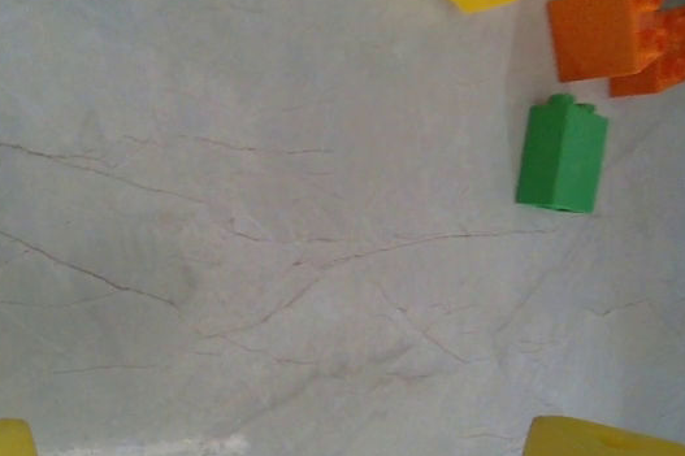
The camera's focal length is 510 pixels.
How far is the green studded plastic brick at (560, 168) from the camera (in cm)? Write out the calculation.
Actual size ~ 4.1 cm
Endpoints: (554, 208), (573, 98)
Size in the image = sqrt((573 - 554)**2 + (208 - 98)**2) = 112 px
Depth = focal length * actual size / size in the image = 510 * 4.1 / 112 = 18.7 cm
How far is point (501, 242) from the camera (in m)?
0.200
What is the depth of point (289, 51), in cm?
13.6
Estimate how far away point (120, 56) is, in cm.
11.3
